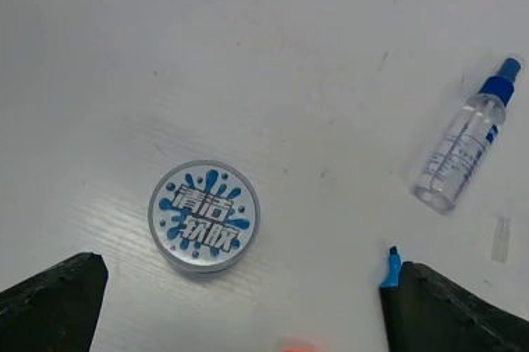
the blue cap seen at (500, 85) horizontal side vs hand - right
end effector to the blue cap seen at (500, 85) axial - 24 cm
